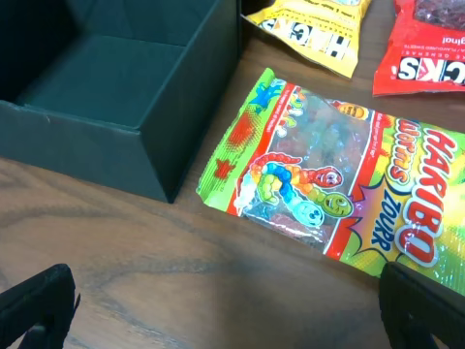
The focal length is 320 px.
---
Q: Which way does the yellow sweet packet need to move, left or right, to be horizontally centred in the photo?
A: left
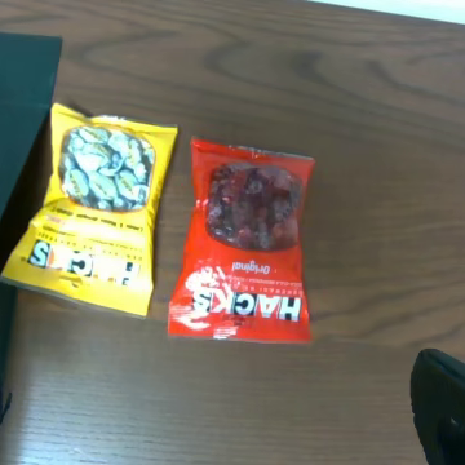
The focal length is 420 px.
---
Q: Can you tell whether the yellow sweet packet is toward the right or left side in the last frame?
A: left
